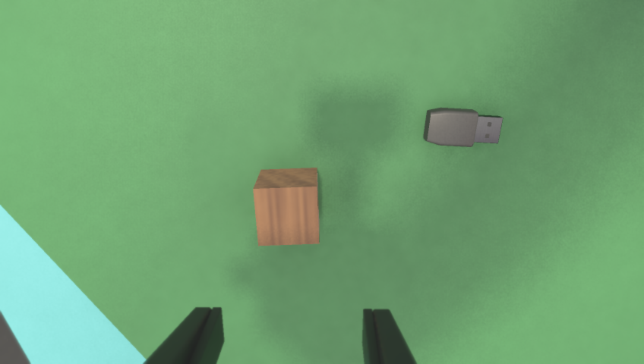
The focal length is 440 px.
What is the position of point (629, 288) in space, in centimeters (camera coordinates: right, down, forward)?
(16.3, 5.7, 23.3)

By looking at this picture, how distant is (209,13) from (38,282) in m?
0.167

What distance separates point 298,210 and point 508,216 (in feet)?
0.355

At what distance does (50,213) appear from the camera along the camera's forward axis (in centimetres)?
21.6

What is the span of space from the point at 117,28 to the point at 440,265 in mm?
190

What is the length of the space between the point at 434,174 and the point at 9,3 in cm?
20.1

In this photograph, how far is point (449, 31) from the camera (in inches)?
7.46

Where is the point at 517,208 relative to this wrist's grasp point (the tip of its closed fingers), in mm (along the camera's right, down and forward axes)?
(105, -25, 99)

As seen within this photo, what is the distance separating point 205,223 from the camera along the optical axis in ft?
0.718

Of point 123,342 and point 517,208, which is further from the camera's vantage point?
point 123,342

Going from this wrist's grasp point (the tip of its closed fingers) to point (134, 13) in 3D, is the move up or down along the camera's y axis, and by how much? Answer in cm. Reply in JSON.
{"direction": "up", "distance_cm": 11.0}

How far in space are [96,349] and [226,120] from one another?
0.153 meters

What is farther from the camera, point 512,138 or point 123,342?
point 123,342

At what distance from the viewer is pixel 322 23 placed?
0.188m

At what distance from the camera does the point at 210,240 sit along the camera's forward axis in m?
0.222

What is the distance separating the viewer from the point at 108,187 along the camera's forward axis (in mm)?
212

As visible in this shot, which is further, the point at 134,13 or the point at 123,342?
the point at 123,342

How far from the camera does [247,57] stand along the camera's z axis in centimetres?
19.3

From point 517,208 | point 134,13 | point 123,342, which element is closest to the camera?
point 134,13

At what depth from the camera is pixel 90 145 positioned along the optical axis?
205mm

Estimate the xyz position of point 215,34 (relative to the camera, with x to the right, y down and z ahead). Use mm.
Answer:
(-46, -64, 189)

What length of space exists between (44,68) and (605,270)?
11.42 inches

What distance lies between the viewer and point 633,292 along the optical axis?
0.767ft

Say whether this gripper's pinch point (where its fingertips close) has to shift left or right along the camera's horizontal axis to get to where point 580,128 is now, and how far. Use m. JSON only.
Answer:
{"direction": "right", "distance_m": 0.128}

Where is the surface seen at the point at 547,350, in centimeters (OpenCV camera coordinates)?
(12.7, 9.5, 24.6)

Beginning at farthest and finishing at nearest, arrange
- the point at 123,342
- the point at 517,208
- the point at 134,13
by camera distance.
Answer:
1. the point at 123,342
2. the point at 517,208
3. the point at 134,13

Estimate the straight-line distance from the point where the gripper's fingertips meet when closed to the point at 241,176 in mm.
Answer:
106
